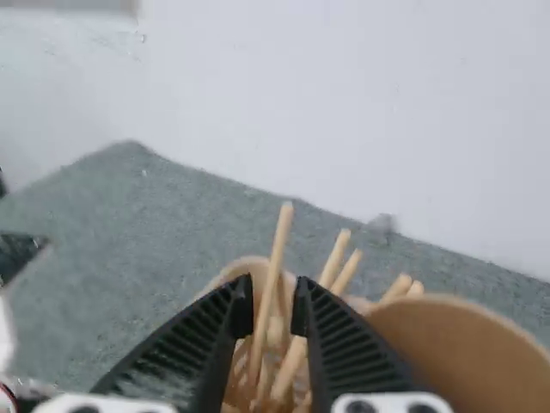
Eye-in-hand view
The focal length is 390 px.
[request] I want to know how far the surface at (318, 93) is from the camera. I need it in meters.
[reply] 0.453 meters.
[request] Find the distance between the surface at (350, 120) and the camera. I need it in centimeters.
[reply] 45.2 centimeters.
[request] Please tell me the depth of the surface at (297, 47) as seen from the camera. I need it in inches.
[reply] 17.1 inches.
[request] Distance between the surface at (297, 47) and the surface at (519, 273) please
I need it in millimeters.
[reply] 355 millimeters.
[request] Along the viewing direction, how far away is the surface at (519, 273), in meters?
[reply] 0.438 meters.
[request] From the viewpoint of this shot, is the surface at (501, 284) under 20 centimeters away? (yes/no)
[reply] No.
